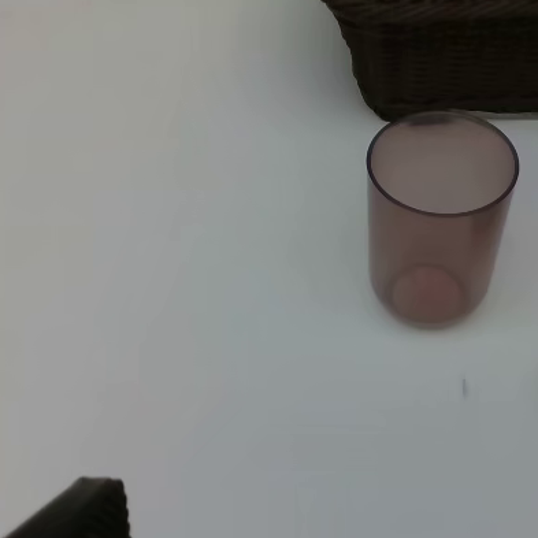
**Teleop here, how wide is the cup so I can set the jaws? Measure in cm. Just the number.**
6.4

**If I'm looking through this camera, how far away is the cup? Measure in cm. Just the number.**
36.7

